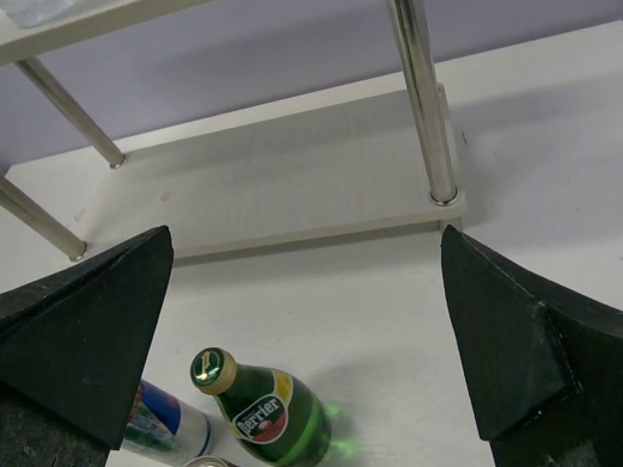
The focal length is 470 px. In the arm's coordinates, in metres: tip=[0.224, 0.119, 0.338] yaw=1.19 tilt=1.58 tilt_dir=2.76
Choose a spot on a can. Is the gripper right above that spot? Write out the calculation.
Can: pixel (165, 430)
Going straight down, the gripper lands at: (446, 453)
Error right in the image: about -0.221 m
Error up in the image: about 0.014 m
Image right, in the arm's axes = (cos(yaw), sin(yaw)) = (cos(1.19), sin(1.19)) = (0.372, 0.928)
Image up, in the arm's axes = (-sin(yaw), cos(yaw)) = (-0.928, 0.372)
Move = error right * image right + error up * image up = -0.221 * (0.372, 0.928) + 0.014 * (-0.928, 0.372) = (-0.095, -0.200) m
Goal = tip + move = (0.224, 0.119) + (-0.095, -0.200) = (0.129, -0.081) m
Length of the move = sqrt((-0.095)^2 + (-0.200)^2) = 0.221 m
Lined up (within 0.02 m)? 0.221 >= 0.02, so no
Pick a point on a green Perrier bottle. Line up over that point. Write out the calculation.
Green Perrier bottle: pixel (275, 417)
Going straight down, the gripper lands at: (446, 453)
Error right in the image: about -0.106 m
Error up in the image: about 0.009 m
Image right, in the arm's axes = (cos(yaw), sin(yaw)) = (cos(1.19), sin(1.19)) = (0.372, 0.928)
Image up, in the arm's axes = (-sin(yaw), cos(yaw)) = (-0.928, 0.372)
Move = error right * image right + error up * image up = -0.106 * (0.372, 0.928) + 0.009 * (-0.928, 0.372) = (-0.048, -0.095) m
Goal = tip + move = (0.224, 0.119) + (-0.048, -0.095) = (0.176, 0.024) m
Length of the move = sqrt((-0.048)^2 + (-0.095)^2) = 0.106 m
Lined up before the move (within 0.02 m)? 0.106 >= 0.02, so no
